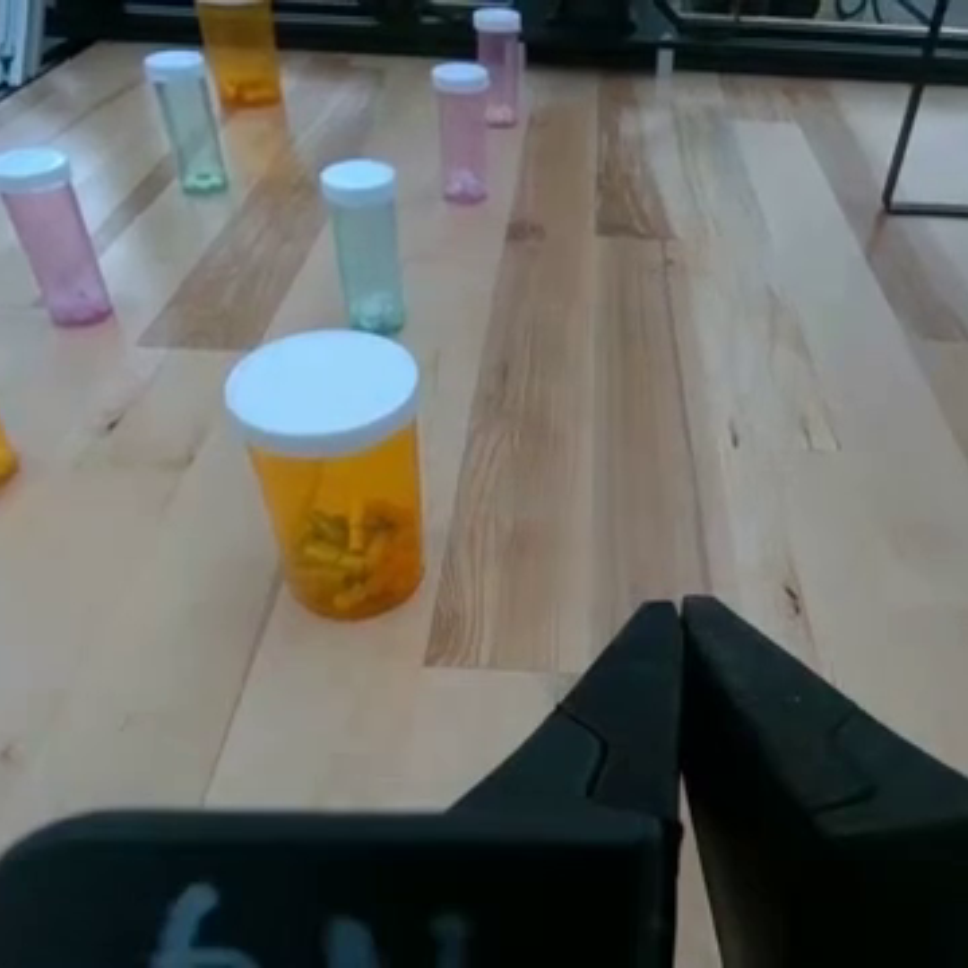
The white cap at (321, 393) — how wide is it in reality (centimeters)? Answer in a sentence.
From the image, the width of the white cap at (321, 393) is estimated at 4.4cm.
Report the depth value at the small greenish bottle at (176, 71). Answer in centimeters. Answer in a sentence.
The depth of the small greenish bottle at (176, 71) is 40.0cm.
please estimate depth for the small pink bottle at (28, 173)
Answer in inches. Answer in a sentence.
From where the picture was taken, the small pink bottle at (28, 173) is about 11.9in away.
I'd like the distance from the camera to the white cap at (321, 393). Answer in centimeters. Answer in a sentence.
The white cap at (321, 393) has a depth from the camera of 20.4cm.
